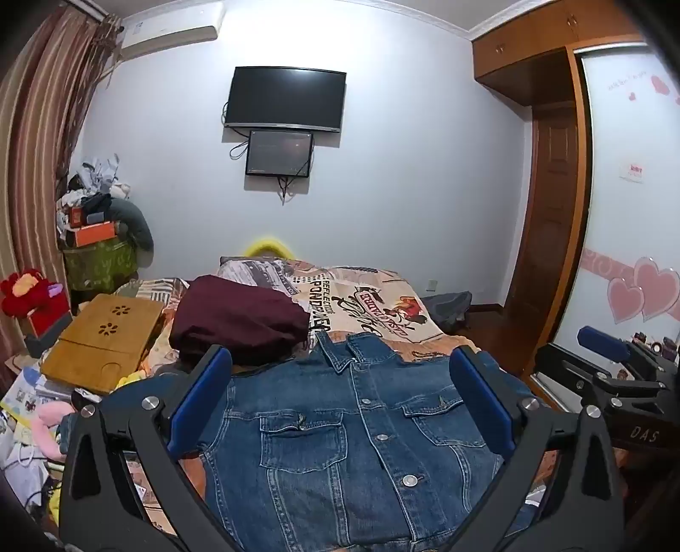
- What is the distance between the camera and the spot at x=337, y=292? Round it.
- 0.9 m.
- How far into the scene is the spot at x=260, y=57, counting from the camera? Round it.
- 1.2 m.
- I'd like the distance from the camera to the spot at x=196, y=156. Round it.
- 1.4 m.
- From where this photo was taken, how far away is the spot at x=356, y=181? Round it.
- 1.6 m.
